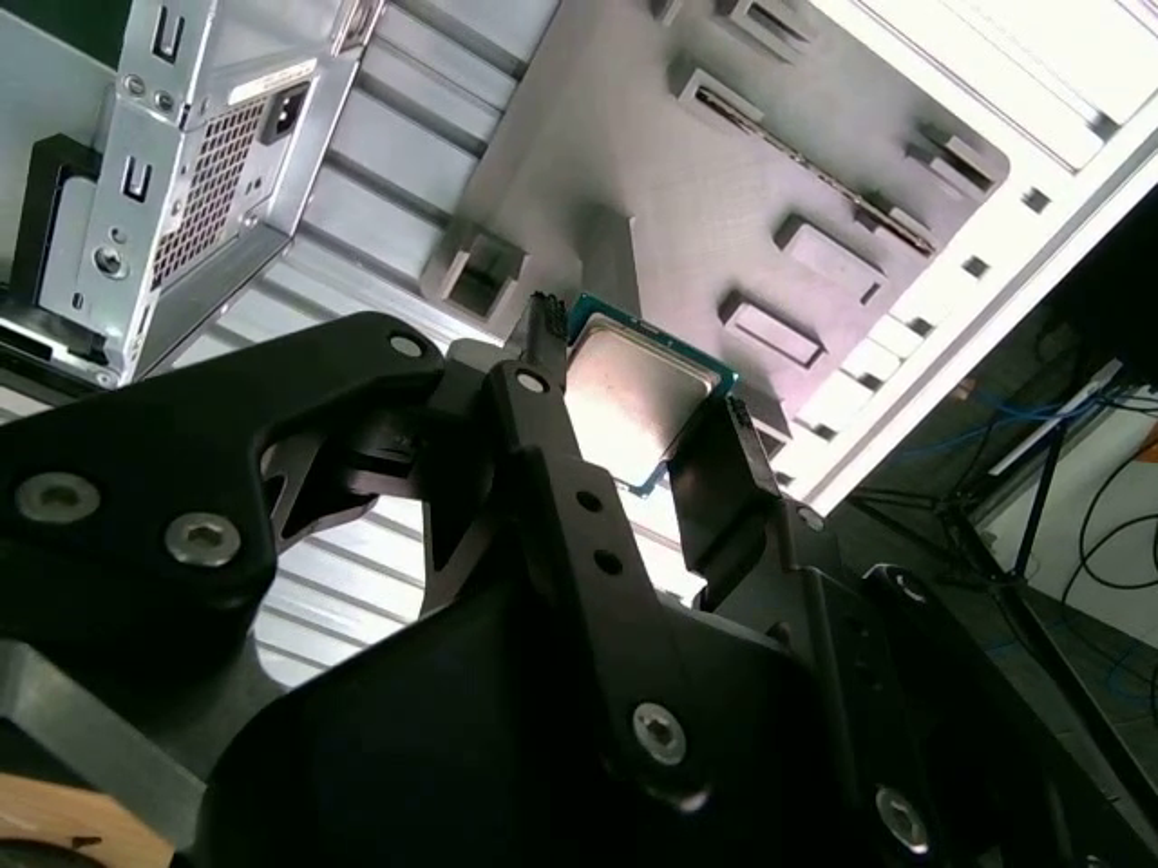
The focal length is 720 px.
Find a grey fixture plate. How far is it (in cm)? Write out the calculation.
Pixel: (597, 134)
Edges: (527, 75), (916, 276)
Apparent size = sqrt((916 - 527)**2 + (276 - 75)**2) = 438 px
Physical size ~ 21.5 cm
Distance from the camera = focal length * physical size / apparent size = 720 * 21.5 / 438 = 35.3 cm
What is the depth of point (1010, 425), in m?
1.41
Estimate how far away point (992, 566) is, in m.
1.22
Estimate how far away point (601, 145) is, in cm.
33.3
